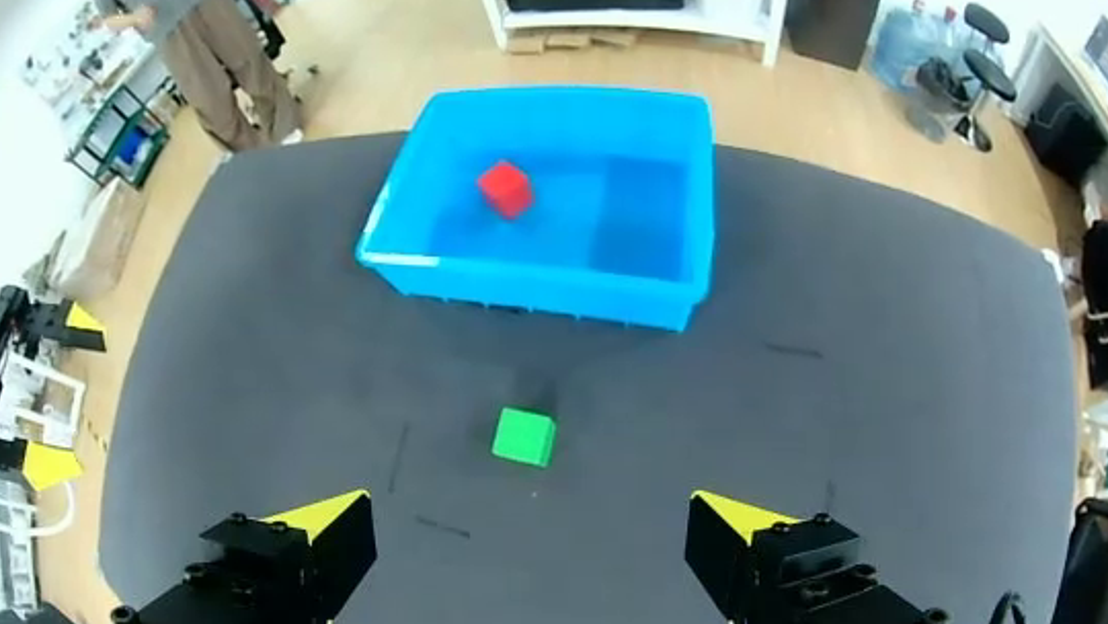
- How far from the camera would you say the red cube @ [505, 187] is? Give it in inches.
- That's 12.4 inches.
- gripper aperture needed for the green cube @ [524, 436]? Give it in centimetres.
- Close to 3.6 centimetres.
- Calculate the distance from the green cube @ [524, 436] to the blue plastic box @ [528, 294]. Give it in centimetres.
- About 9.0 centimetres apart.
